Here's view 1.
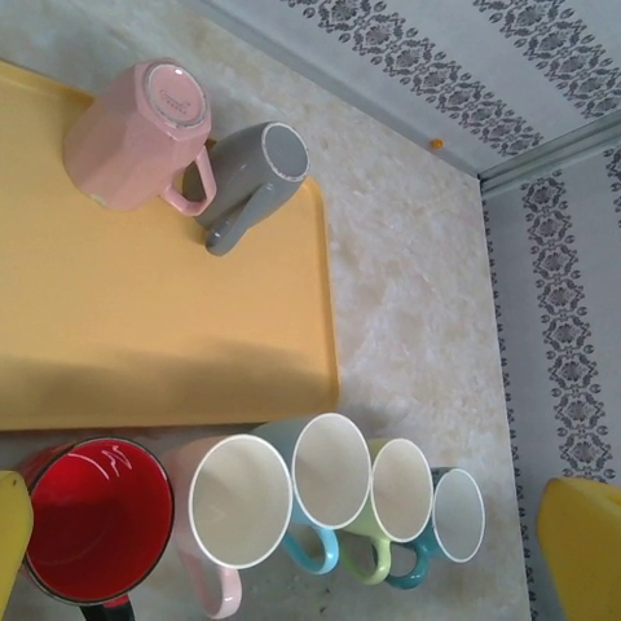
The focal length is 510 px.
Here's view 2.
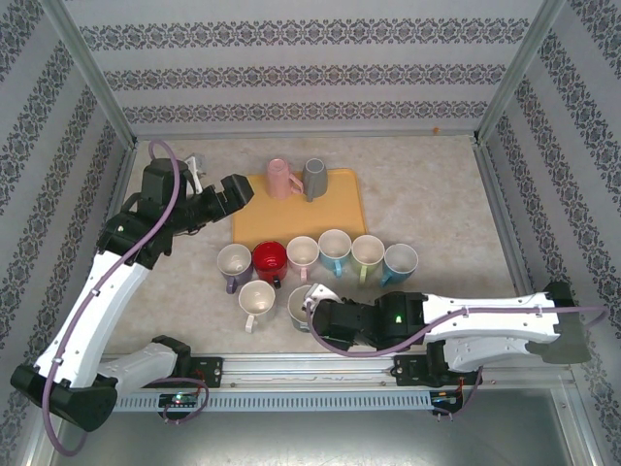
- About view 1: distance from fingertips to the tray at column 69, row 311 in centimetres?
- My estimate: 32.8 centimeters.
